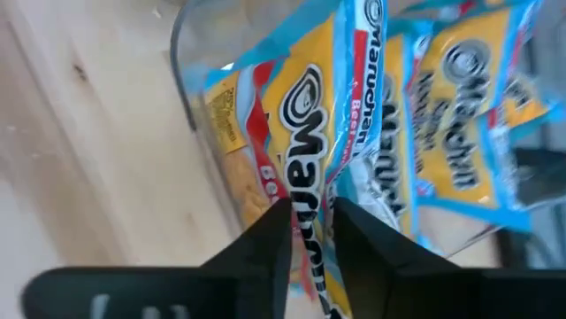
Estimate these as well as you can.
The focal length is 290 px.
What 3D move, in the hand's own frame, puts the fingertips on the light blue Maruchan packets at (336, 133), in cm? Use a full sentence.
Answer:
Measured from the fingertips in the gripper frame, the light blue Maruchan packets at (336, 133) lies 0.5 cm right, 3.2 cm up and 0.7 cm back.
